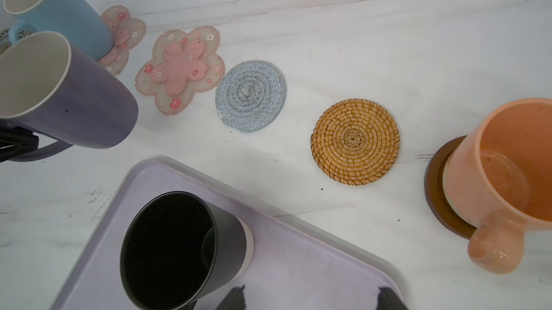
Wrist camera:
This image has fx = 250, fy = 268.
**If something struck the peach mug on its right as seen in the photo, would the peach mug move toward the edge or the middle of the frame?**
The middle.

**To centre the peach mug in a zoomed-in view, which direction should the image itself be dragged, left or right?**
Left.

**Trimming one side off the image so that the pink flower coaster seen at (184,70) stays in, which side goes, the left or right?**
Right.

